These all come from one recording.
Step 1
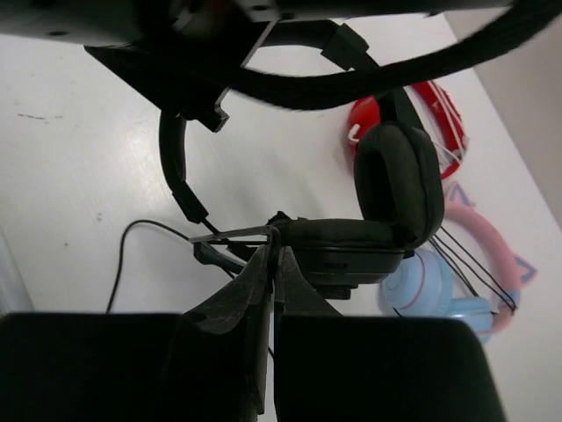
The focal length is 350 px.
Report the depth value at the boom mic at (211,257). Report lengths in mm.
230 mm
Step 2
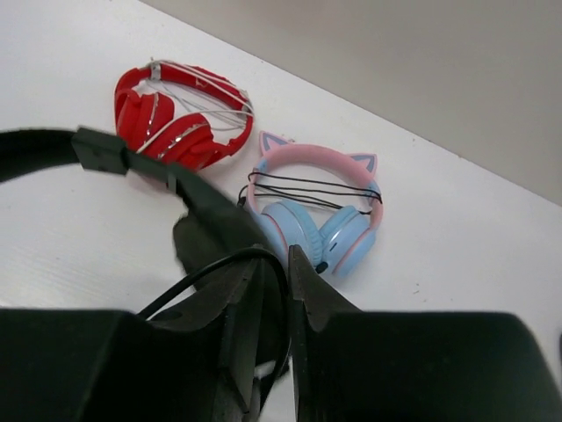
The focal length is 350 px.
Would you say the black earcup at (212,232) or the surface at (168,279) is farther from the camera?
the surface at (168,279)
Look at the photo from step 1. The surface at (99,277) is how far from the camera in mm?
346 mm
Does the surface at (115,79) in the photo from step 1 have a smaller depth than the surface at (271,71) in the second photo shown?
yes
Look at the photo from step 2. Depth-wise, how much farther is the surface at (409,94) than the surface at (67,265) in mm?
213 mm
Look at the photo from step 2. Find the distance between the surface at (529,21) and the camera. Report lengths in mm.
423 mm
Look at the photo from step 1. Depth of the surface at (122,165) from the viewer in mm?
376 mm
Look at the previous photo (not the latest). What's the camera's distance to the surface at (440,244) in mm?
477 mm
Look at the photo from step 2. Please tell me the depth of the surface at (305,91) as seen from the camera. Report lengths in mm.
580 mm
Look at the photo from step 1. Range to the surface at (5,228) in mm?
331 mm
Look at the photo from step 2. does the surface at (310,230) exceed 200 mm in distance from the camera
yes
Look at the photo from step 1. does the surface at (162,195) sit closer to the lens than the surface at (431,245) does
yes
